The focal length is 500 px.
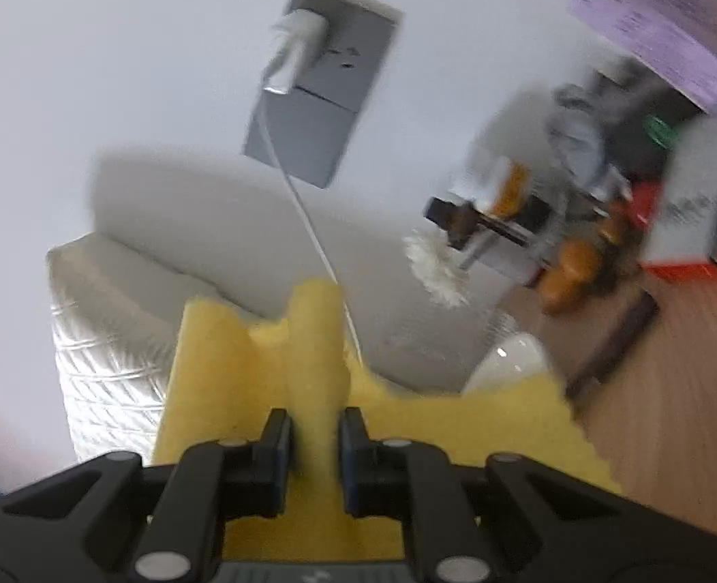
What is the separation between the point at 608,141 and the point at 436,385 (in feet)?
1.169

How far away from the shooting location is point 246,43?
0.382m

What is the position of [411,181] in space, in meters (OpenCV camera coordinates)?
(0.045, -0.093, 0.428)

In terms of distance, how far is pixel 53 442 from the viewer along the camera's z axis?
1208mm

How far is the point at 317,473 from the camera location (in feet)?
0.370

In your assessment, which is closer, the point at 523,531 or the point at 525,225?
the point at 523,531

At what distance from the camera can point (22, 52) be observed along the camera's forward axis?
431mm

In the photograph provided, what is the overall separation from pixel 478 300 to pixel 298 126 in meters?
0.227

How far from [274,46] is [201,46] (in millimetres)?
113

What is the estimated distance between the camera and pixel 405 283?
19.78 inches

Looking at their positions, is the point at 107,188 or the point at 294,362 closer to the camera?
the point at 294,362

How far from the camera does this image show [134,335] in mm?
509

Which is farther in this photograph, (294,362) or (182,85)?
(182,85)

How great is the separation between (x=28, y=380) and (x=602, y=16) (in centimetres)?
119.8

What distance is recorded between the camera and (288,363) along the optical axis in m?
0.138

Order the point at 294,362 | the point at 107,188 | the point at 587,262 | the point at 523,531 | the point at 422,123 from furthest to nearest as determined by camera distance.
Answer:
the point at 107,188 → the point at 422,123 → the point at 587,262 → the point at 294,362 → the point at 523,531

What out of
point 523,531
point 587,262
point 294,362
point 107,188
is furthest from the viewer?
point 107,188

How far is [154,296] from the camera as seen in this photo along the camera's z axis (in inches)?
20.90

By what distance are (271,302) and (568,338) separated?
34.6cm

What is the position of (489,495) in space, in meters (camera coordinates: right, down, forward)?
(0.024, 0.036, 0.084)

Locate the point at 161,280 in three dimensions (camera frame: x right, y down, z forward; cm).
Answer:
(-22.1, -1.3, 54.7)

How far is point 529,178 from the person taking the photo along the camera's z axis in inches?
14.19

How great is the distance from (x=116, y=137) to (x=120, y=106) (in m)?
0.040
